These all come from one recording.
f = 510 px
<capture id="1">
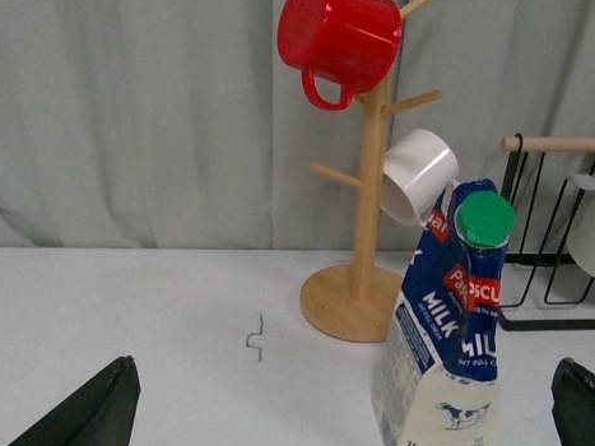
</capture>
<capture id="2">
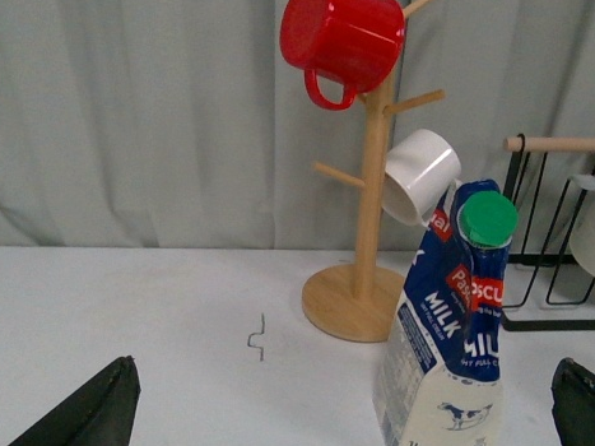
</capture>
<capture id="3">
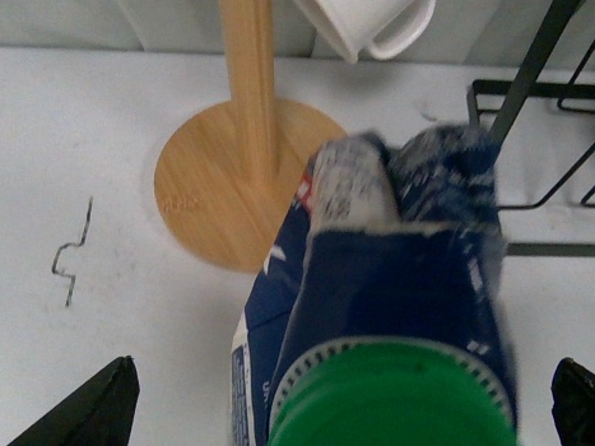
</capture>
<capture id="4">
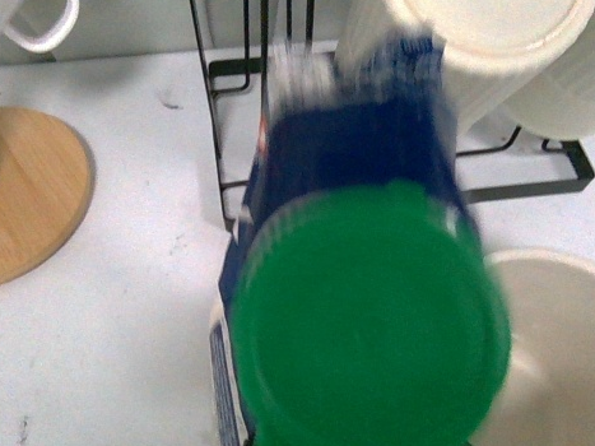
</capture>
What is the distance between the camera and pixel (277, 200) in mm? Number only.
67
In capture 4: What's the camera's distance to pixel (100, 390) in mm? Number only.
241
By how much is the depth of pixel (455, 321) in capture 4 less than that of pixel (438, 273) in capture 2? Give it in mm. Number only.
299
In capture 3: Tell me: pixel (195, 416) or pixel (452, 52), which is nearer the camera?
pixel (195, 416)
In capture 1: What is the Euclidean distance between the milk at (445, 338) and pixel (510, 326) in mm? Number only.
228
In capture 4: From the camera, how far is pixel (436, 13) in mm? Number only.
162
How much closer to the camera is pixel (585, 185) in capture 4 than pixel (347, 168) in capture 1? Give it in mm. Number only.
247
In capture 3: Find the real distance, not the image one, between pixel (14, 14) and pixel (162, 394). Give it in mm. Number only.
268
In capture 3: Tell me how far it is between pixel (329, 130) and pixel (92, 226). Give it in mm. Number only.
156
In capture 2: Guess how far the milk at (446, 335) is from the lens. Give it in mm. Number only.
322
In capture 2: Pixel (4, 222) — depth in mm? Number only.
615
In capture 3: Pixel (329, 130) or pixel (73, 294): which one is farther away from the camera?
pixel (329, 130)
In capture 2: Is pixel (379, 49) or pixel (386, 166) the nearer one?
pixel (379, 49)
